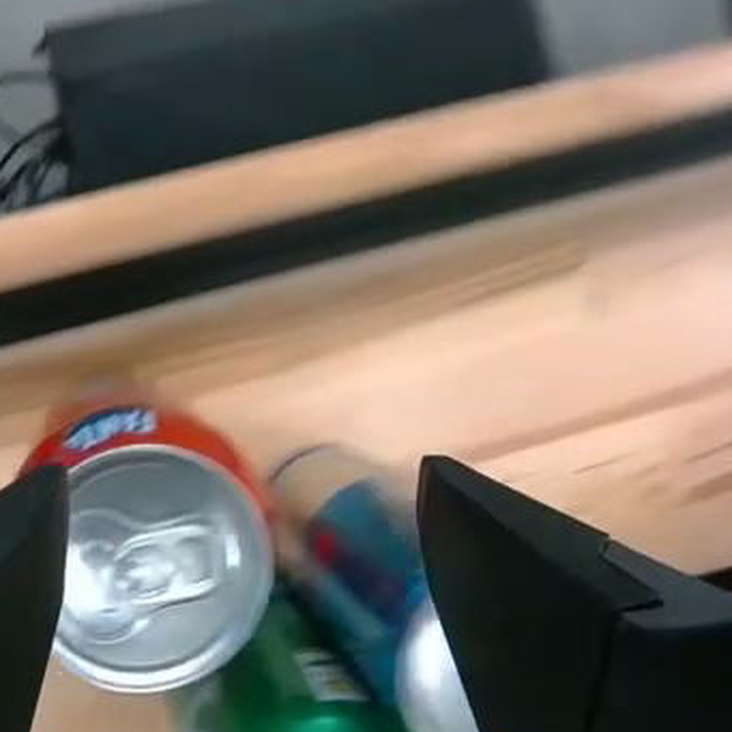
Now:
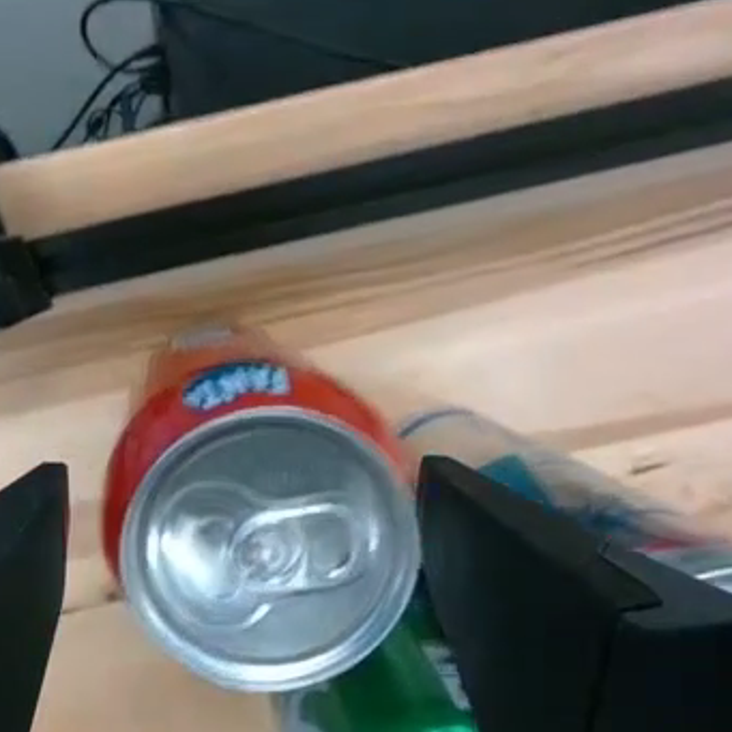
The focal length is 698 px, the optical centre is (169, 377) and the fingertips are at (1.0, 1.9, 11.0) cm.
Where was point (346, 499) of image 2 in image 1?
[207, 520]
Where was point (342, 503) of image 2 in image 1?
[204, 524]
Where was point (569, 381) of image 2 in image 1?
[423, 413]
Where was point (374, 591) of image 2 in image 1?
[235, 600]
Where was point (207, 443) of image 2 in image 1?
[87, 478]
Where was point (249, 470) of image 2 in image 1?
[124, 499]
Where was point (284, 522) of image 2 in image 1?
[155, 543]
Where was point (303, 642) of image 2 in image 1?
[176, 649]
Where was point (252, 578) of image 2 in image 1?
[129, 593]
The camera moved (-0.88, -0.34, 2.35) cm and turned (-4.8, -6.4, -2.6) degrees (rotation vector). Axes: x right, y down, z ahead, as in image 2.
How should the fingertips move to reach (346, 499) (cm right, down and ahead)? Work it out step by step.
Match in image 1: (207, 520)
Lens distortion: small
Corrected for the turn = (207, 520) rotated by (4.8, 6.4, 2.6) degrees = (280, 465)
Disparity in x = 280 - 346 = -66 px
Pixels from centre = 280 - 169 = 111 px
Depth = (focal length · move right - pixels from centre · move ahead) / disparity = (698 · (-0.88) - 111 · 2.35) / (-66) = (-614.24 - 260.85) / (-66) = -875.09 / (-66) = 13.3 cm
Right of the camera = (x - centre x) · depth / focal length = (346 - 169) · 13.3 / 698 = 3.4 cm
Down from the camera = (y - centre y) · depth / focal length = (499 - 377) · 13.3 / 698 = 2.3 cm
From the fingertips = (right, down, depth) - fingertips = (3.4, 2.3, 13.3) - (1.0, 1.9, 11.0) = (2.4, 0.4, 2.3) cm
If I closed now, would that point be between the fingertips? no
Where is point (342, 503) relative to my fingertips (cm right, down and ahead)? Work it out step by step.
Match in image 1: (204, 524)
Lens distortion: small
Corrected for the turn = (204, 524) rotated by (4.8, 6.4, 2.6) degrees = (276, 468)
Disparity in x = 276 - 342 = -66 px
Pixels from centre = 276 - 169 = 107 px
Depth = (focal length · move right - pixels from centre · move ahead) / disparity = (698 · (-0.88) - 107 · 2.35) / (-66) = (-614.24 - 251.45) / (-66) = -865.69 / (-66) = 13.1 cm
Right of the camera = (x - centre x) · depth / focal length = (342 - 169) · 13.1 / 698 = 3.2 cm
Down from the camera = (y - centre y) · depth / focal length = (503 - 377) · 13.1 / 698 = 2.4 cm
From the fingertips = (right, down, depth) - fingertips = (3.2, 2.4, 13.1) - (1.0, 1.9, 11.0) = (2.2, 0.5, 2.1) cm
If I closed now, would that point be between the fingertips? no
